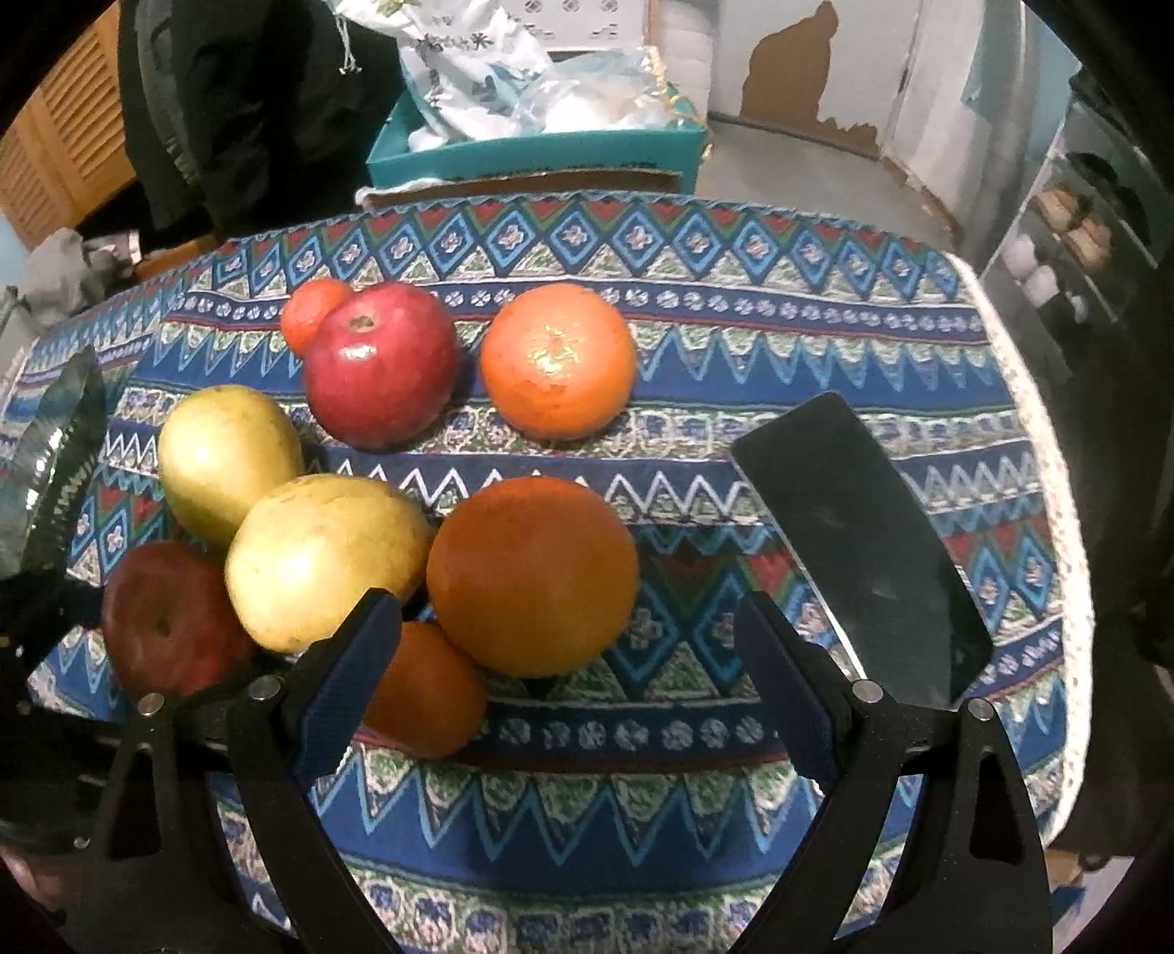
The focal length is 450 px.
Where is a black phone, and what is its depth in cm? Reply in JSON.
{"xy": [907, 621], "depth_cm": 14.3}
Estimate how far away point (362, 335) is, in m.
0.158
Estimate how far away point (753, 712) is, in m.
0.143
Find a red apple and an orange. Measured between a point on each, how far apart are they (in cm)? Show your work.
Red apple: at (385, 356), depth ≈ 15.9 cm
Orange: at (532, 564), depth ≈ 12.3 cm
Gap in the image plane ≈ 9.2 cm
Depth gap = 15.9 − 12.3 = 3.6 cm
Total distance = √(gap in the image plane² + depth gap²) = √(9.2² + 3.6²) = 9.9 cm
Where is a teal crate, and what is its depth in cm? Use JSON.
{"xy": [674, 150], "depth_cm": 36.6}
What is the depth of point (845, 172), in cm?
101.1
